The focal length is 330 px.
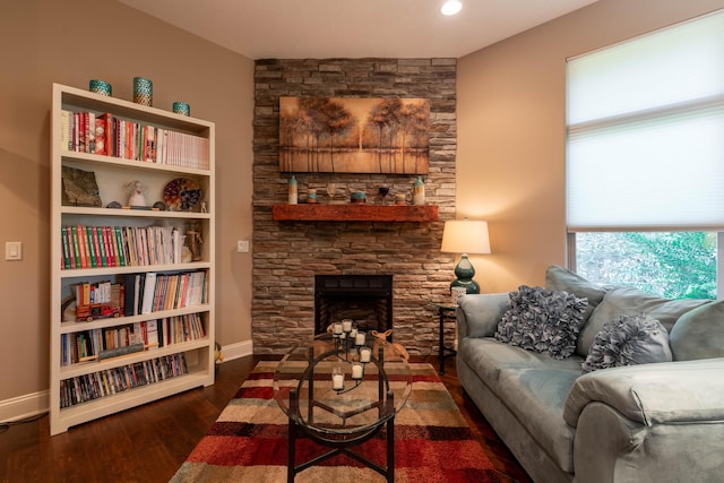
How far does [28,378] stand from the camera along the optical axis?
212 cm

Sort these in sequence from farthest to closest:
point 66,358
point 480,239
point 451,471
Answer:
point 480,239
point 66,358
point 451,471

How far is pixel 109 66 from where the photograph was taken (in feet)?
8.09

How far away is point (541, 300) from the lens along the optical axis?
6.93ft

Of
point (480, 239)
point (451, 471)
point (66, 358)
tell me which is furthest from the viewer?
point (480, 239)

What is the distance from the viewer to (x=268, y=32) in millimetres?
2904

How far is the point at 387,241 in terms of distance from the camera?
336cm

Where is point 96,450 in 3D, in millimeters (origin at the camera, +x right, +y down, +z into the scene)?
(-1456, 1149, 1788)

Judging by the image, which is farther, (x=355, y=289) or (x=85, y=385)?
(x=355, y=289)

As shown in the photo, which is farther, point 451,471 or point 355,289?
point 355,289

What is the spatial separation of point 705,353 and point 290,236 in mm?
2981

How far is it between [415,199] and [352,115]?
106 centimetres

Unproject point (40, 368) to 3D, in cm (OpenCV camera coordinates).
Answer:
(-214, 84, 216)

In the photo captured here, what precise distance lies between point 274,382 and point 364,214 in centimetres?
183

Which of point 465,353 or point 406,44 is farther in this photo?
point 406,44

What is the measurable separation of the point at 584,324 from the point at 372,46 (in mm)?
2925

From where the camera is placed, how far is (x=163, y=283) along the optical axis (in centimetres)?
247

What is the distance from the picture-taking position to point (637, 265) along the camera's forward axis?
8.13 ft

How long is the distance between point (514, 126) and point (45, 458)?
403cm

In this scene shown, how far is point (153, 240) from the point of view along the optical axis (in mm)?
2436

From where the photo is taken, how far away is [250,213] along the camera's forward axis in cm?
333

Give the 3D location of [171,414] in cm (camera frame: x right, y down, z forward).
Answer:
(-127, 115, 217)

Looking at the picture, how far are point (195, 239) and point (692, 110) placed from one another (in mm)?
3748
